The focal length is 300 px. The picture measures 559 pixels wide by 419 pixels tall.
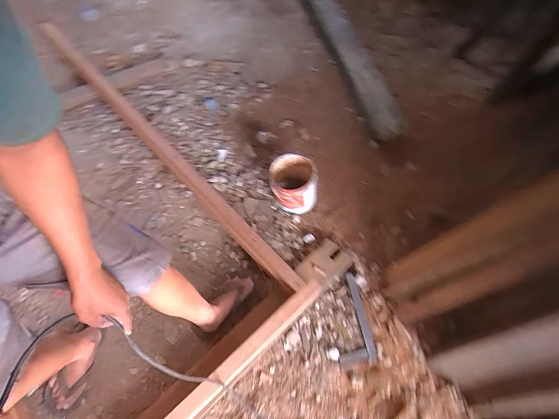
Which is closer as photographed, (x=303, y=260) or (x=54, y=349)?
(x=54, y=349)

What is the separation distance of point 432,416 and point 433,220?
2.273 feet

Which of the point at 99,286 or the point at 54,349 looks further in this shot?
the point at 54,349

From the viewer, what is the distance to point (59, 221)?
0.443m

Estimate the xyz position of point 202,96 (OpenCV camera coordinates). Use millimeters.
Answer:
(-424, -618, 1646)

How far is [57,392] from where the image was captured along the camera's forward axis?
90.7 centimetres

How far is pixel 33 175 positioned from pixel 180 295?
1.676ft

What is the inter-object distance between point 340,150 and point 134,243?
1.014m

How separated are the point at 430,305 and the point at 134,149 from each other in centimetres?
142.1

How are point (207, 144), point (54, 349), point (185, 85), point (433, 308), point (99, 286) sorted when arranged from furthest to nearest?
1. point (185, 85)
2. point (207, 144)
3. point (433, 308)
4. point (54, 349)
5. point (99, 286)

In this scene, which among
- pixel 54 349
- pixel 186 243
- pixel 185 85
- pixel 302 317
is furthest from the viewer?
pixel 185 85

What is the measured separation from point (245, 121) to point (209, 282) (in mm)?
842

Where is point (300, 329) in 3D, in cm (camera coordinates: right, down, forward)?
(7.6, 42.9, 107.2)

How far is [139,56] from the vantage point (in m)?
1.853

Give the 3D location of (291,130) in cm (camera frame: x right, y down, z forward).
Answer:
(6.0, -40.1, 151.5)

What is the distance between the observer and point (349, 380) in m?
0.999

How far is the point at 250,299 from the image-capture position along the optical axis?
1105 millimetres

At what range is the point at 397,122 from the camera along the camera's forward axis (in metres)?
1.378

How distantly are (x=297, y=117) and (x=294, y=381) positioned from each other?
1.177 meters

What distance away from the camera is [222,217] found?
44.79 inches

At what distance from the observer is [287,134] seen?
1.528m

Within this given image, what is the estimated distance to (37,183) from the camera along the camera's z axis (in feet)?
1.328
